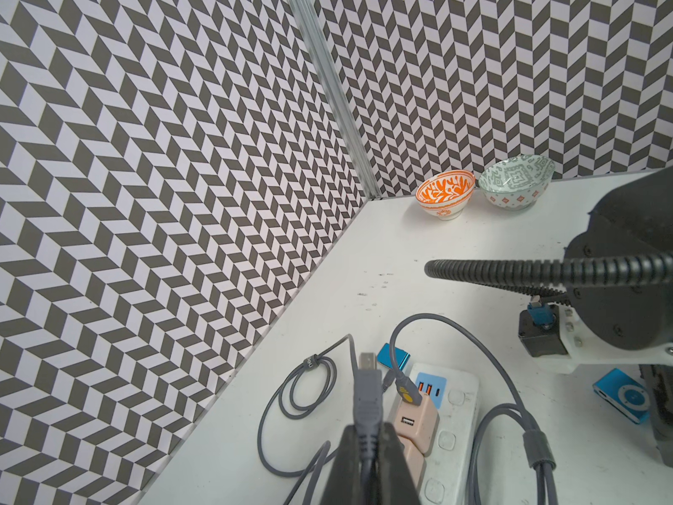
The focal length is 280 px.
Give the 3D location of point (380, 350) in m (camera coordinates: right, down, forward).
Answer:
(0.064, 0.130, 0.387)

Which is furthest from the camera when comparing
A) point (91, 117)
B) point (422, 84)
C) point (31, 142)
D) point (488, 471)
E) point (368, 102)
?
point (368, 102)

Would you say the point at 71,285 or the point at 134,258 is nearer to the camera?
the point at 71,285

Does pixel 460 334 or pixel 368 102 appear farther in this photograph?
pixel 368 102

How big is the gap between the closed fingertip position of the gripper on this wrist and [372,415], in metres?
0.01

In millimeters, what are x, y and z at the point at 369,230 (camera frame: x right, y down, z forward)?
(81, -44, 646)

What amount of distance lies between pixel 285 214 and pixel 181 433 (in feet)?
1.32

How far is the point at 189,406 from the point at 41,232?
298mm

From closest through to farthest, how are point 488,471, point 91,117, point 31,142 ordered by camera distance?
point 488,471 → point 31,142 → point 91,117

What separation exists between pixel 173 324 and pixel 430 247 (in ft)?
1.47

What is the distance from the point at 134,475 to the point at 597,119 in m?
0.90

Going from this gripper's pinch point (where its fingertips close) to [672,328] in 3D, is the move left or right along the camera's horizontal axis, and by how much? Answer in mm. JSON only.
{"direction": "right", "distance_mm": 143}

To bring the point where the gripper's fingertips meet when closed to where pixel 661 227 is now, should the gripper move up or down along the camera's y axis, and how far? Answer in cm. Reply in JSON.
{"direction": "up", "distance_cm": 6.7}

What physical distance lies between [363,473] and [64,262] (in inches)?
17.52

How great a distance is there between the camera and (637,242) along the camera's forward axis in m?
0.11

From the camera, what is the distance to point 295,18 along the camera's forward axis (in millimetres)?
602

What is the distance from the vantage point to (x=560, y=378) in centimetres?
27.5

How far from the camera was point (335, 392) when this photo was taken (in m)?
0.38

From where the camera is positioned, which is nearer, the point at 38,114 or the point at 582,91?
the point at 38,114

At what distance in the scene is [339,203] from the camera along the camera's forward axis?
0.71 meters

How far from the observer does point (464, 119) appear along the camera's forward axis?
58.0cm

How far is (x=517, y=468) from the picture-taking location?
0.783 ft

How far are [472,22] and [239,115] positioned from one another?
1.385 ft

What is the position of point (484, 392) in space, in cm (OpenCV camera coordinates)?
(16.7, 14.8, 29.9)

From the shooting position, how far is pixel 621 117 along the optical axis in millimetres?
450

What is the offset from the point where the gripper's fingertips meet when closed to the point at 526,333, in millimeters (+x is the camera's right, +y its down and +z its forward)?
(152, 7, 131)

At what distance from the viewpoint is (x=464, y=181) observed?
556mm
